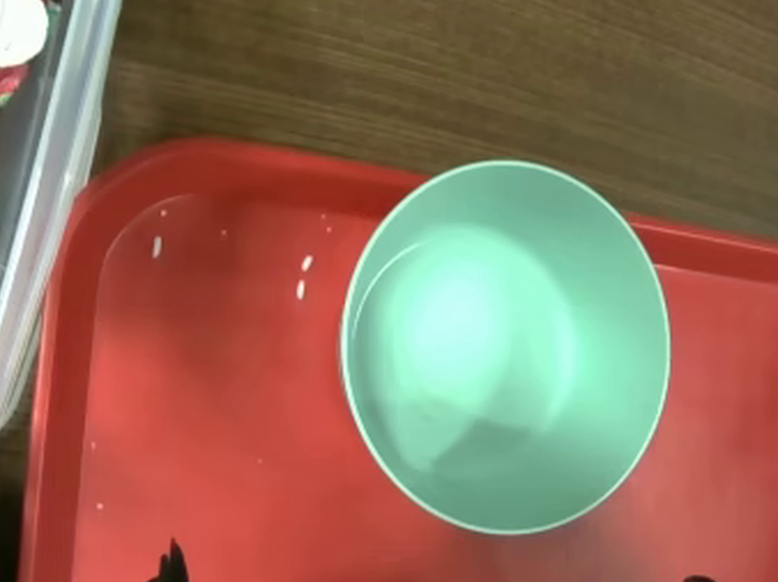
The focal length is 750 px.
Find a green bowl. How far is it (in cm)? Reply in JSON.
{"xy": [507, 353], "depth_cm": 29.1}
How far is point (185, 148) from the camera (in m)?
0.234
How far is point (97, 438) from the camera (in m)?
0.235
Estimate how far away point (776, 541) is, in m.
0.343
